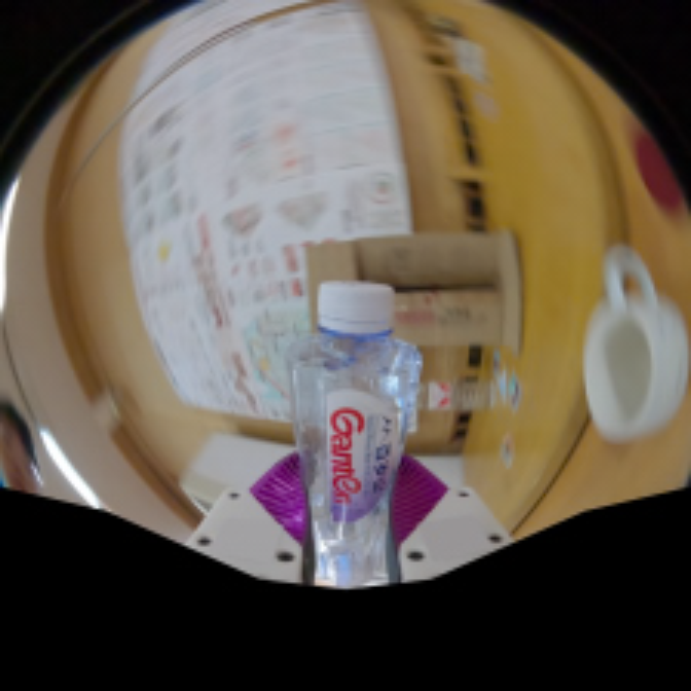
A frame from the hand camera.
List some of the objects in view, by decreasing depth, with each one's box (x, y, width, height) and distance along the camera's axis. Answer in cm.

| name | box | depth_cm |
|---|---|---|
| white printed paper sheet | [120, 3, 290, 417] | 56.3 |
| cardboard box | [305, 231, 216, 124] | 50.6 |

